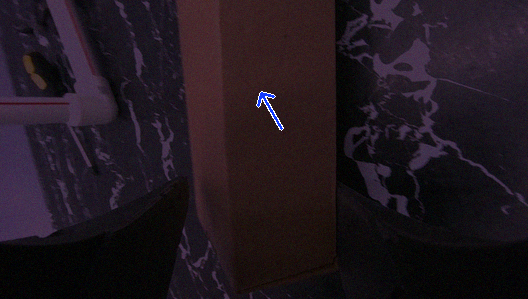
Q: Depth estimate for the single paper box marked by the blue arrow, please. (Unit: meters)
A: 0.106 metres, roughly.
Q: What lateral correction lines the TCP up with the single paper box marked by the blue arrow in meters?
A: It's 0.003 metres right.
